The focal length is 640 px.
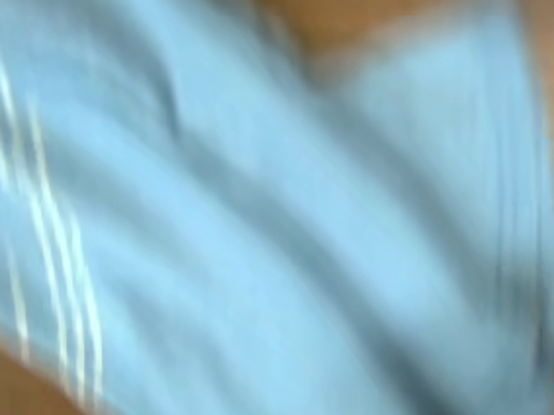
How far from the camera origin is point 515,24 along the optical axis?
244mm

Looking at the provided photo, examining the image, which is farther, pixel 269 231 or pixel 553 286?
pixel 269 231

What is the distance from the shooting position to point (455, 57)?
25.3 centimetres

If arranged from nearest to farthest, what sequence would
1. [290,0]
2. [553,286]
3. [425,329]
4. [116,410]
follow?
[553,286]
[425,329]
[290,0]
[116,410]

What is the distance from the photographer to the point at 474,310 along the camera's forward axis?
9.86 inches

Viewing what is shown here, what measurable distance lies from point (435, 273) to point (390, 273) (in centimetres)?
1.9

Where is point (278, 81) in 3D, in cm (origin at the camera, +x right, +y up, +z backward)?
(0.1, 5.5, -28.2)

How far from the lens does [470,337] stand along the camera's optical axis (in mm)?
251

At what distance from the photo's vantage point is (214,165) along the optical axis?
0.294 m

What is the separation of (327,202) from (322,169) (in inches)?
0.58

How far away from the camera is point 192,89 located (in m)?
0.296

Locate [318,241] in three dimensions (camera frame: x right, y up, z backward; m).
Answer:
(0.018, -0.015, -0.277)

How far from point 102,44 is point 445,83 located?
160 mm

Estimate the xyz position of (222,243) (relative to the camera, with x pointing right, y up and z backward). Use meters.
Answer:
(-0.025, -0.017, -0.293)

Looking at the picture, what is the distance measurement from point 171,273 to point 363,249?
95 mm

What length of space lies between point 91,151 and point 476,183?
7.08 inches

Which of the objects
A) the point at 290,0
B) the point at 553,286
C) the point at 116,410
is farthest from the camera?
the point at 116,410

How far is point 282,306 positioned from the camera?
283mm

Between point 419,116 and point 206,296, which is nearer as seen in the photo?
point 419,116

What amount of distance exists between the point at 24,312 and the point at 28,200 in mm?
61

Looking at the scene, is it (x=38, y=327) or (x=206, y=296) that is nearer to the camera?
(x=206, y=296)

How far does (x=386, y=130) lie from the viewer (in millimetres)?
265

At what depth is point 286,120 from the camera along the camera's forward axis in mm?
281
